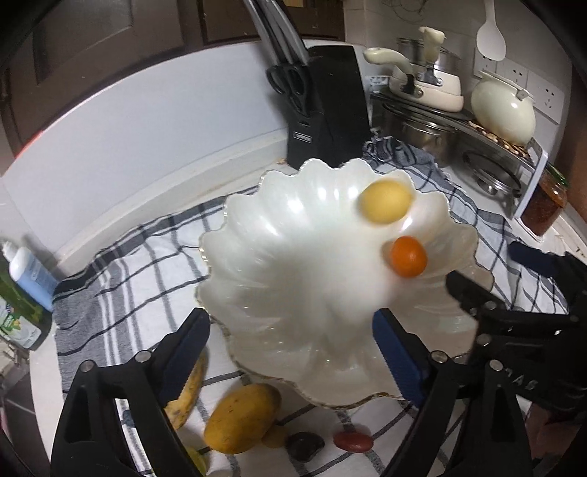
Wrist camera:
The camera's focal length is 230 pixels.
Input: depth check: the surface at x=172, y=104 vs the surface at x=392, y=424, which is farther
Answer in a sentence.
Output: That's the surface at x=172, y=104.
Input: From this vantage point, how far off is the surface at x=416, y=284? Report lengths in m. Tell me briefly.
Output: Estimated at 0.22 m.
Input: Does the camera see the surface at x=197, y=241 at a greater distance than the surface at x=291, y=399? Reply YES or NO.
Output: YES
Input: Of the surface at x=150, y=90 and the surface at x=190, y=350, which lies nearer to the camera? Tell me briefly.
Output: The surface at x=190, y=350, I think.
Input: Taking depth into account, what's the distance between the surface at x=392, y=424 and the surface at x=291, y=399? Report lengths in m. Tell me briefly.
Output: Roughly 0.10 m in a straight line.
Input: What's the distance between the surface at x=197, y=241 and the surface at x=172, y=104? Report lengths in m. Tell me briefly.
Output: Roughly 0.22 m.
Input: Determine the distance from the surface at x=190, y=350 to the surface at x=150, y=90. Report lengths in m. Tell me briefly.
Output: Straight line: 0.35 m.
